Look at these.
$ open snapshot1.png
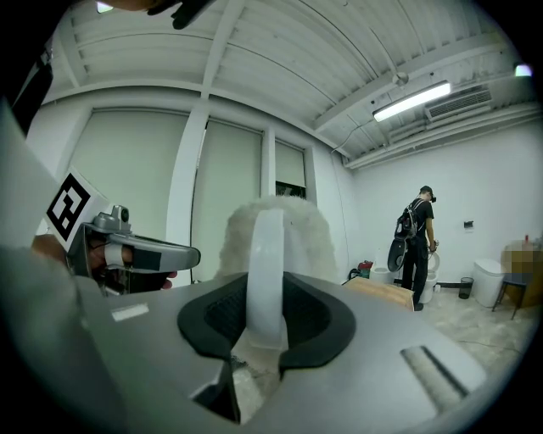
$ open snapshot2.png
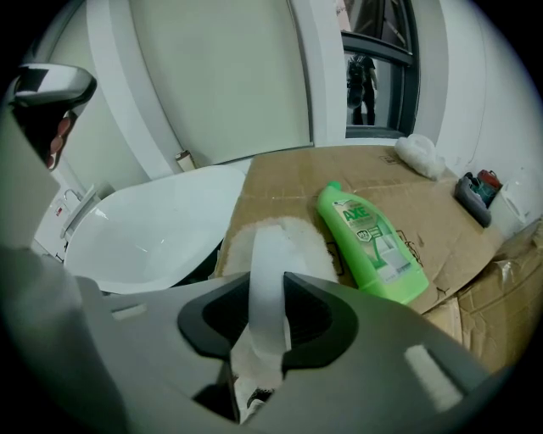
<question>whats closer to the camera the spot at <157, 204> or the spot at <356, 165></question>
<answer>The spot at <356, 165></answer>
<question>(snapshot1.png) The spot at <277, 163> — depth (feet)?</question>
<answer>~6 feet</answer>
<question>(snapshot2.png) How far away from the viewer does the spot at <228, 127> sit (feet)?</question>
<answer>~2 feet</answer>
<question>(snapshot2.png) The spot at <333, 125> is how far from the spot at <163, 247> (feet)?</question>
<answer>~4 feet</answer>
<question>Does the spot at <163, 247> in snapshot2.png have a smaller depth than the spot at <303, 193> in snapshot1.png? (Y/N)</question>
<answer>Y</answer>
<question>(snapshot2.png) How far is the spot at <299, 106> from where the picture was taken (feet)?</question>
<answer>~2 feet</answer>
